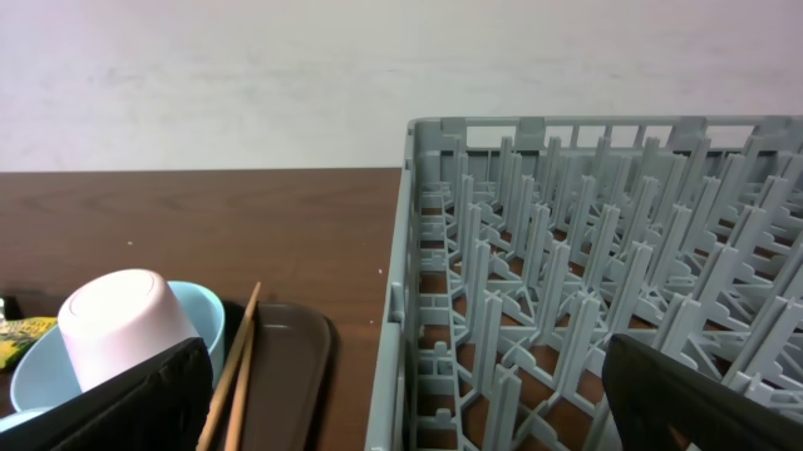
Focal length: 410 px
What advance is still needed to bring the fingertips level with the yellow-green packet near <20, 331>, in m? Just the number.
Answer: 0.180
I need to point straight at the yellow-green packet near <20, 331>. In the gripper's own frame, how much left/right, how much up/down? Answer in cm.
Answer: left by 29.8, down by 13.8
